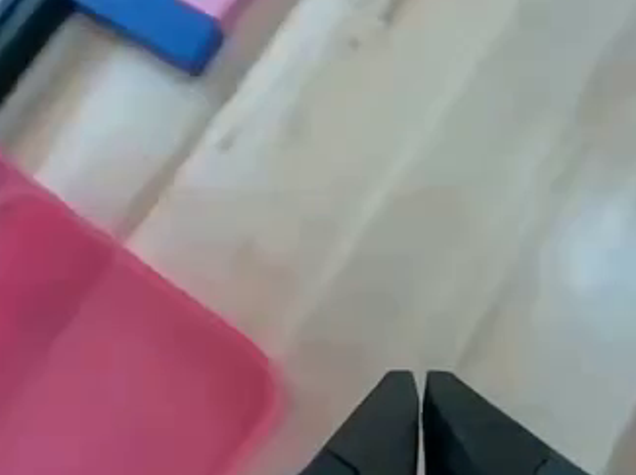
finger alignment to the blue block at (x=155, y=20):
Left: 0.107 meters, up: 0.074 meters.
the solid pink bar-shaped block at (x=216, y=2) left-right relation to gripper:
Left.
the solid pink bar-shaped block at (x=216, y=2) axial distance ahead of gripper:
0.218 meters.
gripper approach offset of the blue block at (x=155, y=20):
0.216 meters.
